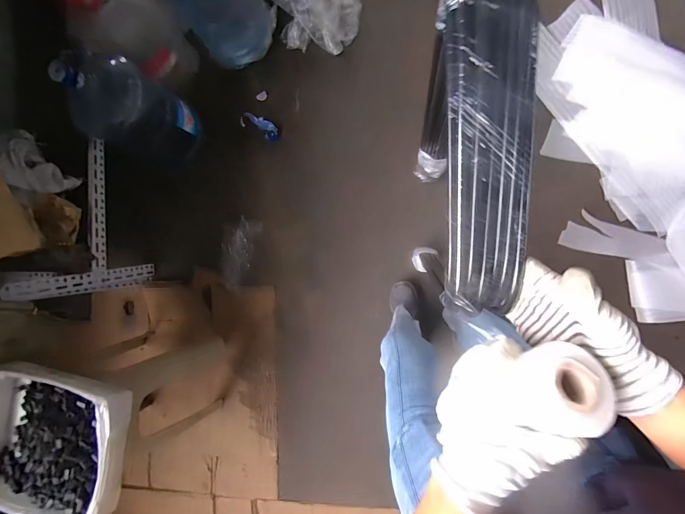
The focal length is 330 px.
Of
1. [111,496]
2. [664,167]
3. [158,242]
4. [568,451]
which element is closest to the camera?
[568,451]

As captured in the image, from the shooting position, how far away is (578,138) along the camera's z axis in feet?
3.467

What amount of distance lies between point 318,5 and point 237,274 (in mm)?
1010

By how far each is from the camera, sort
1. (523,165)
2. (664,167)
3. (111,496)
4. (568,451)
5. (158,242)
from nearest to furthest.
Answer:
(568,451) < (523,165) < (111,496) < (664,167) < (158,242)

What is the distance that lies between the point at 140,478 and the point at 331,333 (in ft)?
3.037

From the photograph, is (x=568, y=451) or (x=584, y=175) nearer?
(x=568, y=451)

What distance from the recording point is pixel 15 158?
2.879 ft

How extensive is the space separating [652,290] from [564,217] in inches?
12.99

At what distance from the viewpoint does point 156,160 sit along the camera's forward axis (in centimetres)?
116.7

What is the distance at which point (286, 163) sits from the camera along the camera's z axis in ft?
4.116

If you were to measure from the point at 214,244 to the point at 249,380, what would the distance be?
564 mm

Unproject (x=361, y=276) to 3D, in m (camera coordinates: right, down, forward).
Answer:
(0.075, 0.074, 1.270)

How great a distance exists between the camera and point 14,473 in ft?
2.696

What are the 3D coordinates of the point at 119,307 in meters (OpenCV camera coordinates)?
(-0.946, 0.214, 1.391)

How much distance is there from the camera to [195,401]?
1.272m

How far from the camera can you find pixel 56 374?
77.6 centimetres

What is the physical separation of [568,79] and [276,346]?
1.356 metres

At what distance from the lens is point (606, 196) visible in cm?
105.3

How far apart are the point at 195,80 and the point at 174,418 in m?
1.278

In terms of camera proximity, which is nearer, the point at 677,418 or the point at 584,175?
the point at 677,418

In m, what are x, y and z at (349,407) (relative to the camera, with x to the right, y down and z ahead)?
(0.026, 0.576, 1.261)

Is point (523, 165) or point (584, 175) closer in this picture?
point (523, 165)

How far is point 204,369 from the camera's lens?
1281mm
